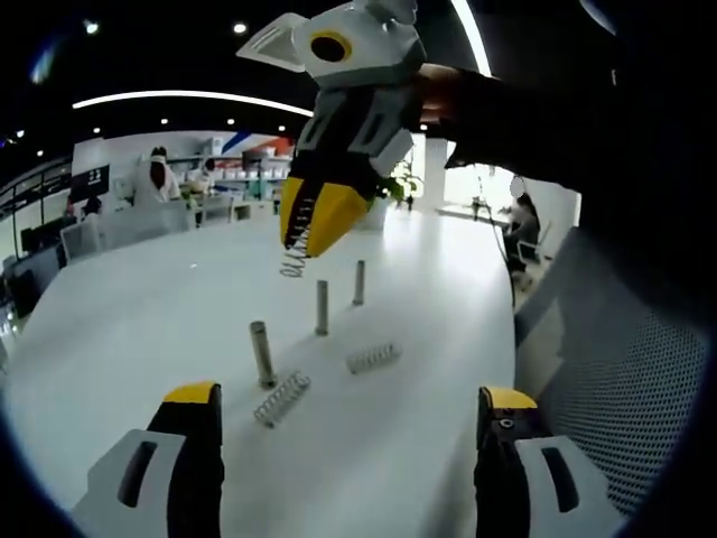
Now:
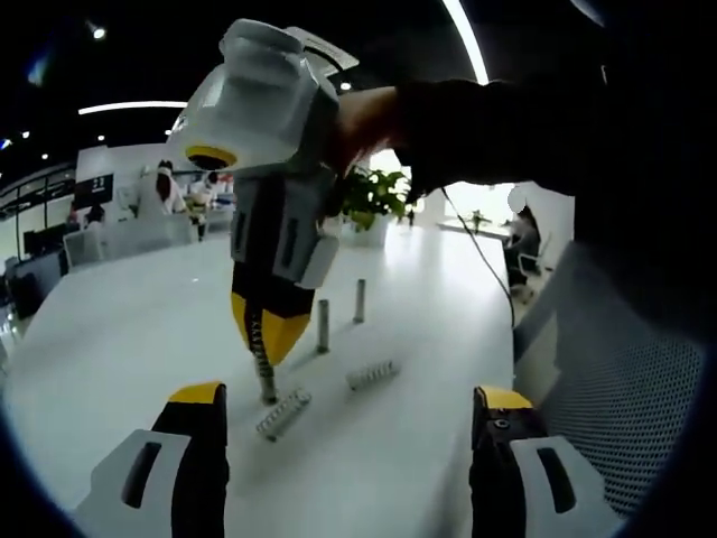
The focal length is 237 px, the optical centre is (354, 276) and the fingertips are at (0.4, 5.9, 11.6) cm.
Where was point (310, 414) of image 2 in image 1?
[309, 399]
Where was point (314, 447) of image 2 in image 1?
[313, 434]
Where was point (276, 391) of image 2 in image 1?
[273, 376]
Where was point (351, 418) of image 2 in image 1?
[351, 403]
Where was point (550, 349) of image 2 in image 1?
[551, 336]
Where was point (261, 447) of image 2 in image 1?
[259, 434]
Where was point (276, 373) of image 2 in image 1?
[273, 358]
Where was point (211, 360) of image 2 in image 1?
[211, 347]
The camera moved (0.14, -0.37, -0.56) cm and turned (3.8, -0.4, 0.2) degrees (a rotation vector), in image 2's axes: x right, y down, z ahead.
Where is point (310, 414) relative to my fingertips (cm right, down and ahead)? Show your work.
In image 1: (309, 399)
Lens distortion: too large to triangulate
Depth by eye: about 16.2 cm
Right of the camera: about -3.5 cm
Down from the camera: about 10.9 cm
Offset = (right, down, depth) - fingertips = (-3.5, 10.9, 16.2) - (0.4, 5.9, 11.6) = (-3.9, 5.0, 4.6) cm
Would closing now pinch that exact spot? no
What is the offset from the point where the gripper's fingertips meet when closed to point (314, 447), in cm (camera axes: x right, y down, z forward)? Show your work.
In image 1: (313, 434)
Lens distortion: too large to triangulate
Depth by eye: about 13.2 cm
Right of the camera: about -2.8 cm
Down from the camera: about 11.9 cm
Offset = (right, down, depth) - fingertips = (-2.8, 11.9, 13.2) - (0.4, 5.9, 11.6) = (-3.2, 6.0, 1.6) cm
Would closing now pinch that exact spot? no
